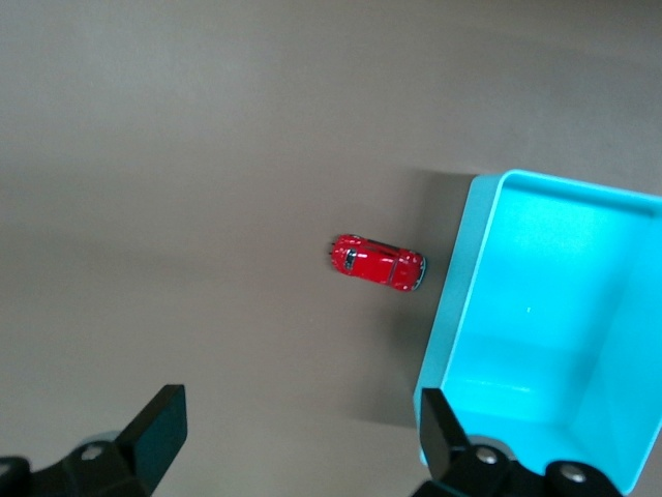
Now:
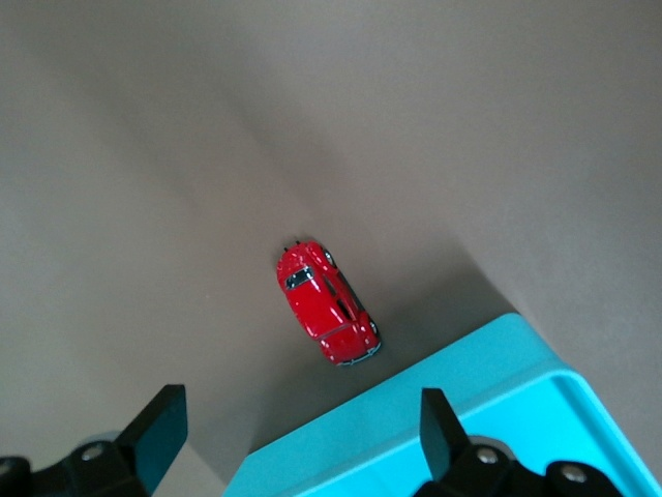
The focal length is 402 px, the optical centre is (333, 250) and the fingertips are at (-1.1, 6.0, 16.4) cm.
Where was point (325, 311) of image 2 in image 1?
[379, 263]
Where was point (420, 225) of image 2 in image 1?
[386, 177]
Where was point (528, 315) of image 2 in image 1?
[485, 171]
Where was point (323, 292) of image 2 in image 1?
[369, 254]
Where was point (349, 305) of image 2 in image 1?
[388, 249]
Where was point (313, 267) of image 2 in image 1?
[353, 247]
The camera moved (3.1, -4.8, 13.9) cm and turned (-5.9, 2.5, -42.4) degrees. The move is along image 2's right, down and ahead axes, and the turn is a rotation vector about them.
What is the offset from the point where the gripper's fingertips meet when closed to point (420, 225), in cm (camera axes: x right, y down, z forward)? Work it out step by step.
In image 1: (386, 177)
Lens distortion: small
Corrected for the turn = (386, 177) rotated by (5.9, -2.5, 42.4) degrees = (421, 188)
Parallax in y = 188 - 225 = -37 px
Pixels from centre = 188 - 250 = -62 px
Depth = (focal length * move down - pixels from centre * move ahead) / parallax = (402 * (-4.8) - (-62) * 13.9) / (-37) = (-1929.6 - (-861.8)) / (-37) = -1067.8 / (-37) = 28.9 cm
Right of the camera = (x - centre x) * depth / focal length = (420 - 333) * 28.9 / 402 = 6.3 cm
Down from the camera = (y - centre y) * depth / focal length = (225 - 250) * 28.9 / 402 = -1.8 cm
From the fingertips = (right, down, depth) - fingertips = (6.3, -1.8, 28.9) - (-1.1, 6.0, 16.4) = (7.4, -7.8, 12.5) cm
Would the fingertips close on that exact spot? no
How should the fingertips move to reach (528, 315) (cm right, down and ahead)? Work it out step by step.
In image 1: (485, 171)
Lens distortion: small
Corrected for the turn = (485, 171) rotated by (5.9, -2.5, 42.4) degrees = (496, 250)
Parallax in y = 250 - 315 = -65 px
Pixels from centre = 250 - 250 = 0 px
Depth = (focal length * move down - pixels from centre * move ahead) / parallax = (402 * (-4.8) - 0 * 13.9) / (-65) = (-1929.6 - 0) / (-65) = -1929.6 / (-65) = 29.7 cm
Right of the camera = (x - centre x) * depth / focal length = (528 - 333) * 29.7 / 402 = 14.4 cm
Down from the camera = (y - centre y) * depth / focal length = (315 - 250) * 29.7 / 402 = 4.8 cm
From the fingertips = (right, down, depth) - fingertips = (14.4, 4.8, 29.7) - (-1.1, 6.0, 16.4) = (15.5, -1.2, 13.3) cm
Would the fingertips close on that exact spot? no
